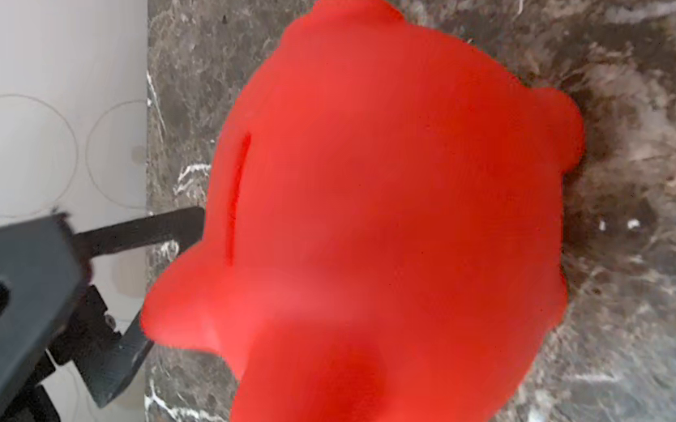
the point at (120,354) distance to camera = 0.219 m
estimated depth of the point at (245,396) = 0.123 m
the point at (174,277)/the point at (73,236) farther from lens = The point at (174,277)
